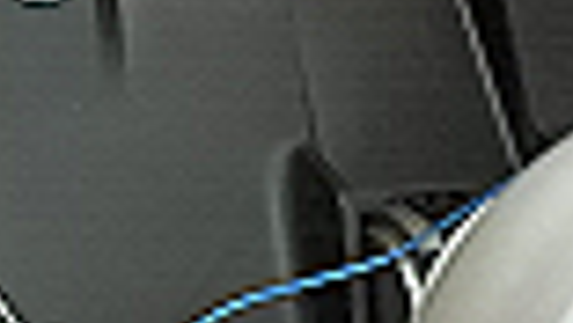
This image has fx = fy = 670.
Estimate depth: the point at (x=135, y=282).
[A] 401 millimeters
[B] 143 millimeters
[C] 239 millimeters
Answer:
A
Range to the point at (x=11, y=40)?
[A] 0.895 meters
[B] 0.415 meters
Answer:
B
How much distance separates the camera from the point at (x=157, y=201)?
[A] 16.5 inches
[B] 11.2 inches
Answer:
A
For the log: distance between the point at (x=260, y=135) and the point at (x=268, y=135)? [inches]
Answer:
0.2 inches
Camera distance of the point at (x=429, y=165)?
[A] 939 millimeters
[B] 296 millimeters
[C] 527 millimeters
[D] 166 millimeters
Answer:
C
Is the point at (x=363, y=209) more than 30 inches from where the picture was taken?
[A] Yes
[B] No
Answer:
B
